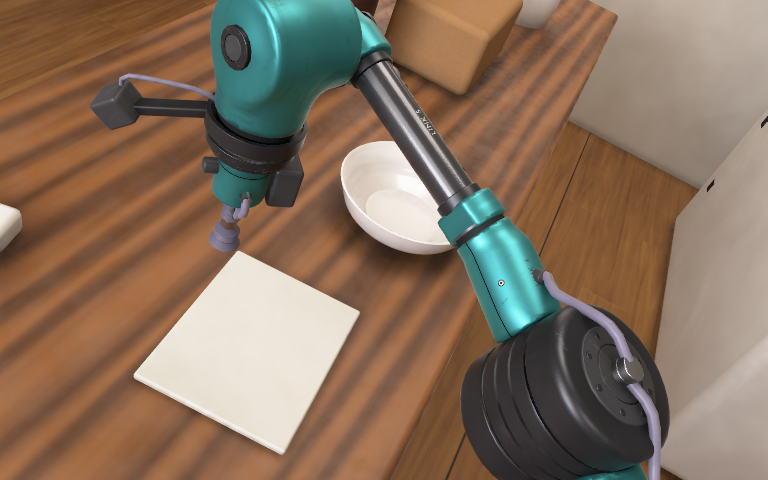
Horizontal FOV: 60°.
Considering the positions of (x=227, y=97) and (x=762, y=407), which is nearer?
(x=227, y=97)

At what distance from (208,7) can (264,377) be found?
75.1 cm

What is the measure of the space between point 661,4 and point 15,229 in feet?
9.252

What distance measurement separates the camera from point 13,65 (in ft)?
7.464

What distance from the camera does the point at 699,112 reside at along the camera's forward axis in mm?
2993

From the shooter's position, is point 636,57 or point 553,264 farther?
point 636,57

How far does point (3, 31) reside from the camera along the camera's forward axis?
238.8 centimetres

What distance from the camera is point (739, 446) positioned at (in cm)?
173.7

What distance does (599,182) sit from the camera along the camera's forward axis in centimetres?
294.3

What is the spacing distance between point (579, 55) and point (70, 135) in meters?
1.120

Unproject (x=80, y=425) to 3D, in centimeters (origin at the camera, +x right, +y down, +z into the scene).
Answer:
(-26.4, 16.2, 58.0)

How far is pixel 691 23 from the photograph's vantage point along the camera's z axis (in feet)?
9.226

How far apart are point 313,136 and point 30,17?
206.1cm

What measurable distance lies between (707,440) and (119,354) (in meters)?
1.643

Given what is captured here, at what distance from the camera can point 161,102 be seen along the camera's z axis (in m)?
0.445

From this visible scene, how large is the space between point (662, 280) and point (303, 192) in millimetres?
2069

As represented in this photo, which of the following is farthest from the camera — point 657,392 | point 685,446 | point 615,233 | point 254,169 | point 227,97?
point 615,233

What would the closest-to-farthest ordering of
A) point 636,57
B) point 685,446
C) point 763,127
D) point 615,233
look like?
point 685,446, point 763,127, point 615,233, point 636,57

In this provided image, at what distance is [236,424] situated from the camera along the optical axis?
2.024 ft

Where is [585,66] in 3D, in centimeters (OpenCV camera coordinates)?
(44.9, -38.6, 148.2)

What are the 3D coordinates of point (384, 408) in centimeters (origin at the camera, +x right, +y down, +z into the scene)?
(0.1, 17.4, 68.9)

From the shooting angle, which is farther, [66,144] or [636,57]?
[636,57]

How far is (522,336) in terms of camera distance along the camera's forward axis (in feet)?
1.264
